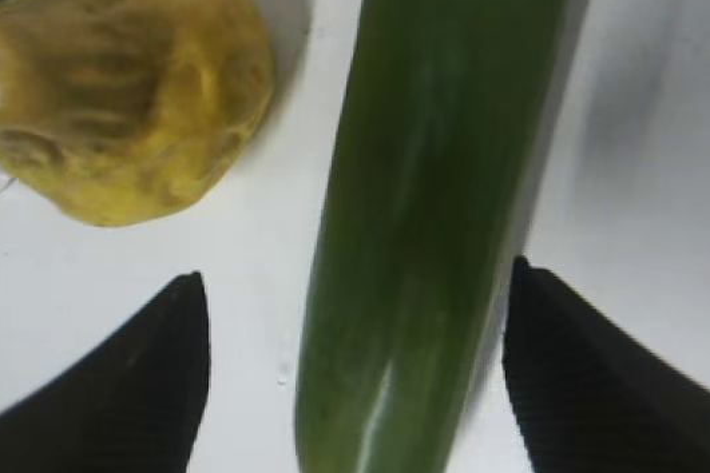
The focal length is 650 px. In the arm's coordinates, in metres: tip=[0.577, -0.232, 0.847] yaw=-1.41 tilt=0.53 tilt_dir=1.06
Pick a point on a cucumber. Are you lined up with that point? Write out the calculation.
Cucumber: pixel (448, 186)
Spot straight below the gripper: (387, 290)
Gap right in the picture ≈ 0.013 m
Gap up in the picture ≈ 0.021 m
Picture right, in the arm's axes = (cos(yaw), sin(yaw)) = (cos(-1.41), sin(-1.41)) = (0.160, -0.987)
Picture up, in the arm's axes = (-sin(yaw), cos(yaw)) = (0.987, 0.160)
Move = gap right · picture right + gap up · picture up = 0.013 · (0.160, -0.987) + 0.021 · (0.987, 0.160) = (0.023, -0.009) m
New position = tip + move = (0.577, -0.232) + (0.023, -0.009) = (0.600, -0.241) m
Distance to move = √(0.023² + (-0.009)²) = 0.025 m
Lined up (within 0.02 m)? 0.025 ≥ 0.02, so no
